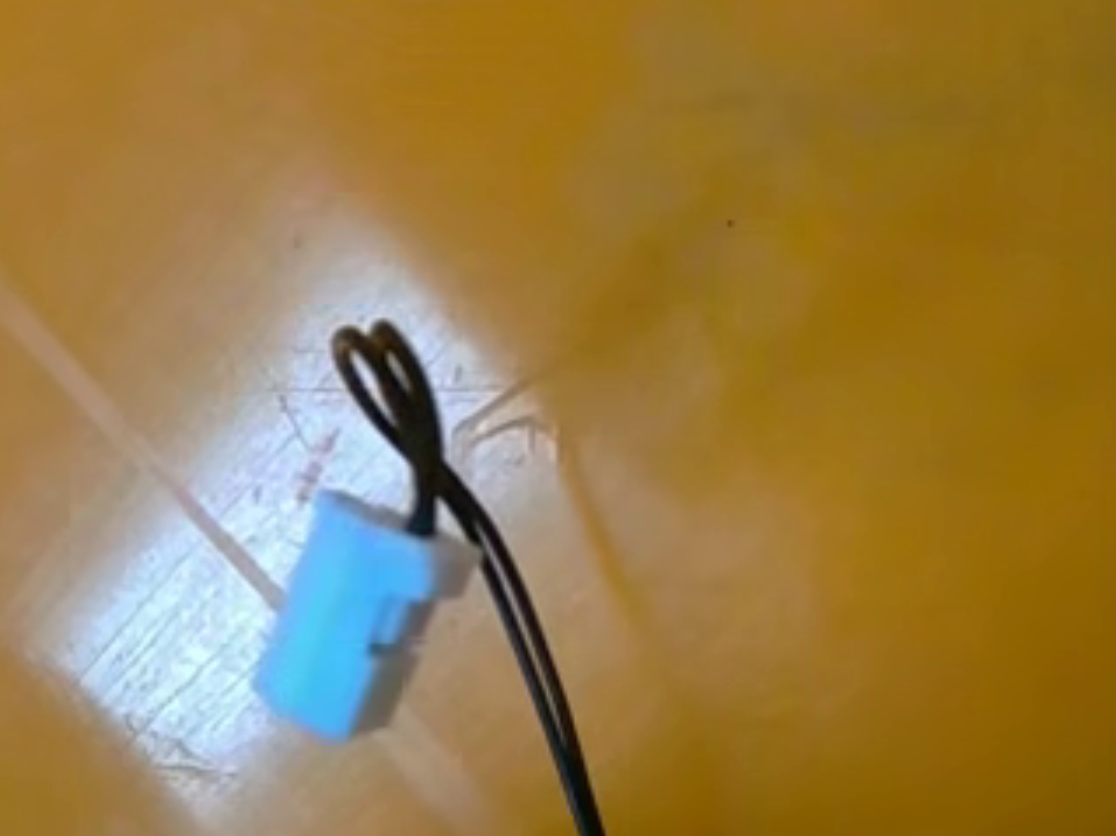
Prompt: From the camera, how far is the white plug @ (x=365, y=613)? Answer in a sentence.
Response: It's 3.9 in away.

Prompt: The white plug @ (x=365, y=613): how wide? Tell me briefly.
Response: Around 0.4 in across.

